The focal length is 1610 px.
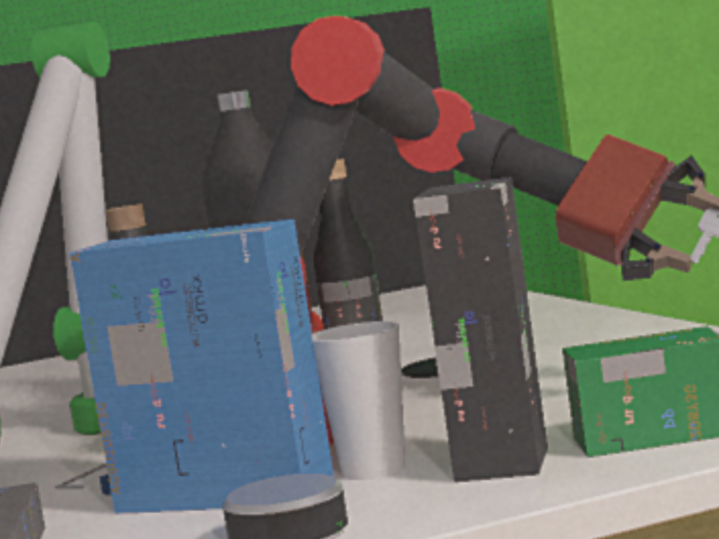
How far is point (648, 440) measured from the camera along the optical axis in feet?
3.984

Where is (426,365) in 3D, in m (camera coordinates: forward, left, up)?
(1.670, -0.070, -0.100)

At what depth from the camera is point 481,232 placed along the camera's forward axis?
3.832ft

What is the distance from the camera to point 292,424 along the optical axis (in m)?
1.191

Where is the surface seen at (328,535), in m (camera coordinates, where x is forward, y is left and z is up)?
(1.089, 0.021, -0.181)

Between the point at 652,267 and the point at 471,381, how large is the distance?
0.233 meters

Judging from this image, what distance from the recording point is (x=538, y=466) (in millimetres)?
1186

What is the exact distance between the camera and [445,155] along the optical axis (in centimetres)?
141.3

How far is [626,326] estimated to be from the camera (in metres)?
1.745

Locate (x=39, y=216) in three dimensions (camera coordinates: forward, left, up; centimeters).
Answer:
(153.7, 30.5, 5.0)

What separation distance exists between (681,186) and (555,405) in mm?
221

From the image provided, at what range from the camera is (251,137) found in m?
1.548

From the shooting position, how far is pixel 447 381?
1189 millimetres

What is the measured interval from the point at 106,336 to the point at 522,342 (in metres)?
0.318

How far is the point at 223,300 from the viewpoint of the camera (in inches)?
47.01
